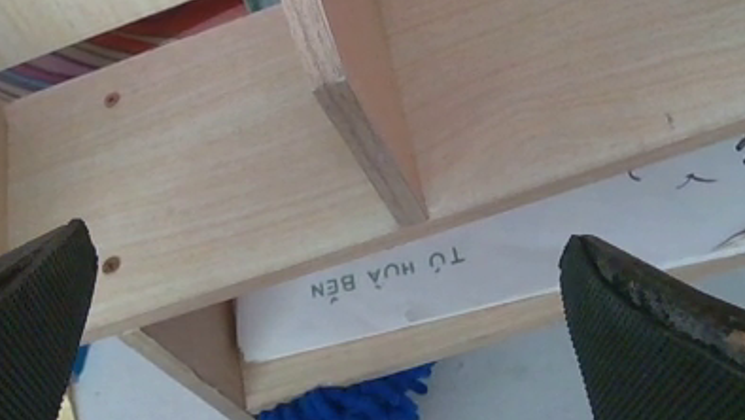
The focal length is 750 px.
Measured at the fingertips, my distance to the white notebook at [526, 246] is 0.256 metres.
